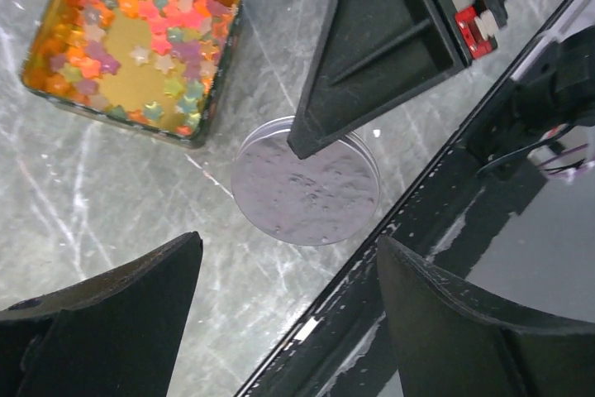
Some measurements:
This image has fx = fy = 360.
Input: Quick check: the amber tray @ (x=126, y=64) or the round silver lid, which is closer to the claw? Answer in a sentence.
Output: The round silver lid is the nearer one.
